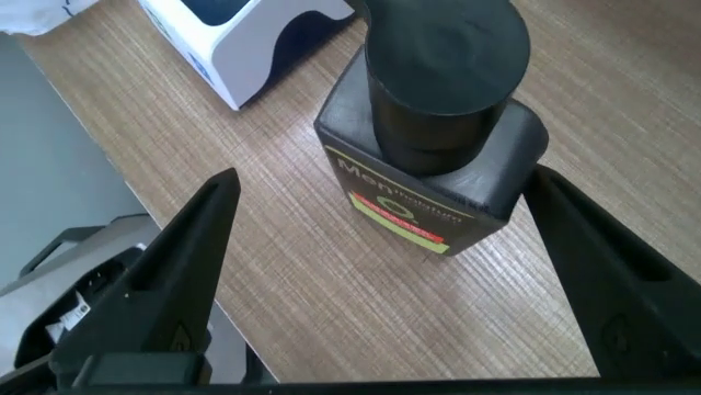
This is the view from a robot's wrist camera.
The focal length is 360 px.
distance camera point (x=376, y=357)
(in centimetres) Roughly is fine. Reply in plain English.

From the lens, point (x=376, y=357) is about 18 cm away.

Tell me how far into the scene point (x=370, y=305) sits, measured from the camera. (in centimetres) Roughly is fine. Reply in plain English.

From the viewpoint of this photo, point (x=370, y=305) is 19 cm away.

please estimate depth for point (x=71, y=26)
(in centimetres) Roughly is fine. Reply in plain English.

Along the camera's viewing axis, point (x=71, y=26) is 25 cm out.

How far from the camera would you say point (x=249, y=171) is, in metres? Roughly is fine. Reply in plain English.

Point (x=249, y=171) has a depth from the camera of 0.21 m.

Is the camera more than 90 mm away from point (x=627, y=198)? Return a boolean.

True

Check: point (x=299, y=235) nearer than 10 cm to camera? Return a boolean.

False

